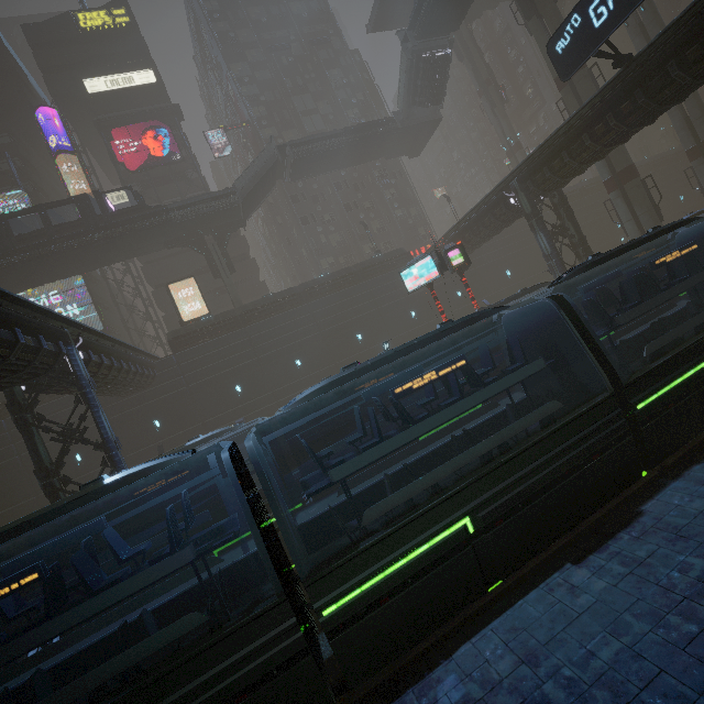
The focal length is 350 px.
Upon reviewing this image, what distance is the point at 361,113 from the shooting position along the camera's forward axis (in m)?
47.5

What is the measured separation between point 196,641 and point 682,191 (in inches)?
2628

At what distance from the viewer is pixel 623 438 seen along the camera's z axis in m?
8.23

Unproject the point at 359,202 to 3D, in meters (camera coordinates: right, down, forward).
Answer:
(0.93, -19.29, 45.56)

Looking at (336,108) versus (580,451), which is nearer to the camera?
(580,451)

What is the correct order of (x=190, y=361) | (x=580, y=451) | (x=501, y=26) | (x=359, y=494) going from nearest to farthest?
1. (x=580, y=451)
2. (x=359, y=494)
3. (x=190, y=361)
4. (x=501, y=26)

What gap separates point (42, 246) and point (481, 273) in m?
39.3

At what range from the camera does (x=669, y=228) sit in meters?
11.1

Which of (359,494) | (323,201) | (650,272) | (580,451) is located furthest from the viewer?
(323,201)

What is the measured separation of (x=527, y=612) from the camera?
628cm

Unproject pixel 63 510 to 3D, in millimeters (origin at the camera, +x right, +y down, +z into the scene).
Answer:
(-5178, 2850, 6312)

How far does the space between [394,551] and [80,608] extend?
517 cm

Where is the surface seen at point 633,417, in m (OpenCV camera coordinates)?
(6.77, 1.58, 8.48)

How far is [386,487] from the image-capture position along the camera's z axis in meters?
8.83

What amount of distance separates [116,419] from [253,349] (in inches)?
455

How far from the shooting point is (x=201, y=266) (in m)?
41.8

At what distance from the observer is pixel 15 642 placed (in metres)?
5.28

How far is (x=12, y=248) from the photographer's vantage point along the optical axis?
27156 mm

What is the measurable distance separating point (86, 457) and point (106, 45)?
4727 cm

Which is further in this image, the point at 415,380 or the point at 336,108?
the point at 336,108

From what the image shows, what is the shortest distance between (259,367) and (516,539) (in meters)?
25.8

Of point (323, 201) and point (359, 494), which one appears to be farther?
point (323, 201)

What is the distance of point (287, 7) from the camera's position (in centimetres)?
4831
